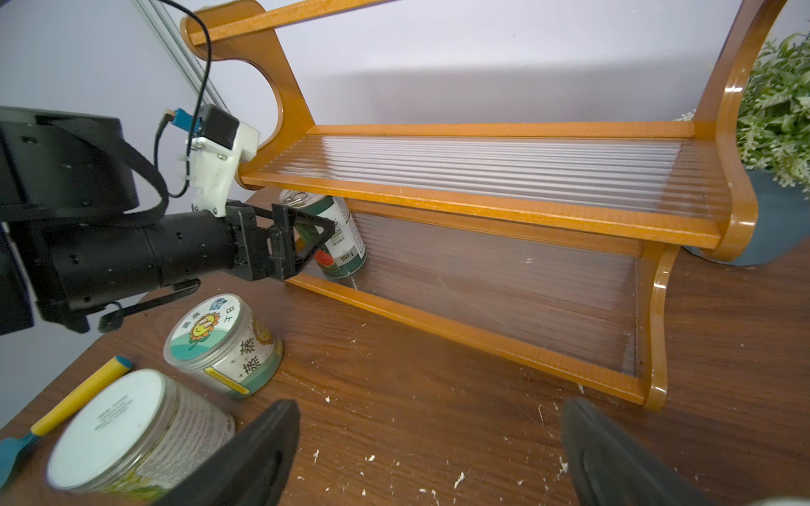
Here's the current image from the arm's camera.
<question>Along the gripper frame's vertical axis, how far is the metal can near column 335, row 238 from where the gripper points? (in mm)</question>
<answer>It's 60 millimetres down in the gripper's frame.</answer>
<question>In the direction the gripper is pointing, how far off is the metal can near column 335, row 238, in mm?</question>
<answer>I'd say 279 millimetres.</answer>
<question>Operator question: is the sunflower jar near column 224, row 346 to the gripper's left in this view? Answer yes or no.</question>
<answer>Yes.</answer>
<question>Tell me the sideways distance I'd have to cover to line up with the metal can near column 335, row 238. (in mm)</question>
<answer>It comes to 110 millimetres to the left.</answer>
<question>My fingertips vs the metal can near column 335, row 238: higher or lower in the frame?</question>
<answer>The fingertips are lower in the frame.</answer>
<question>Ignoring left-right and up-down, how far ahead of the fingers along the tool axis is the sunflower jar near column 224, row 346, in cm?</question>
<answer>Around 15.7 centimetres forward.</answer>
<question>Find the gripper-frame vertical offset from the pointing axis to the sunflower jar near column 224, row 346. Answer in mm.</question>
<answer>The gripper should go 121 millimetres down.</answer>
